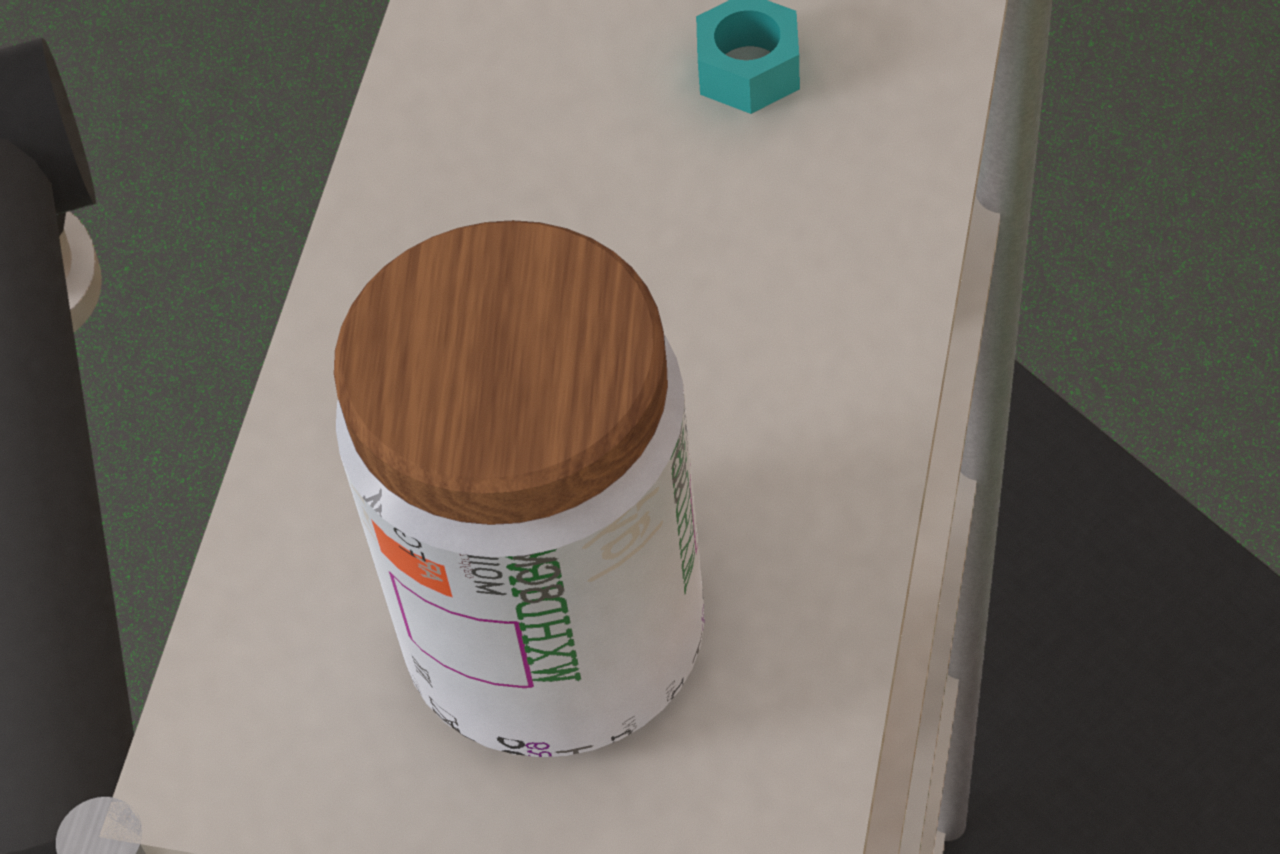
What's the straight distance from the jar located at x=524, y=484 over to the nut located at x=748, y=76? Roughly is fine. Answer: 21 cm
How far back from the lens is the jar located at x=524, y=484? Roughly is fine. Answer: 44 cm
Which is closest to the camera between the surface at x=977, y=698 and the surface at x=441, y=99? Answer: The surface at x=441, y=99
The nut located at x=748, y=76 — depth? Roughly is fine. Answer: 61 cm
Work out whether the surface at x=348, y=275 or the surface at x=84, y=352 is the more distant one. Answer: The surface at x=84, y=352
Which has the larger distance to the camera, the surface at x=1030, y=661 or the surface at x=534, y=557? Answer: The surface at x=1030, y=661
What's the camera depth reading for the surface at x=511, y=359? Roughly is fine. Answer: 45 cm
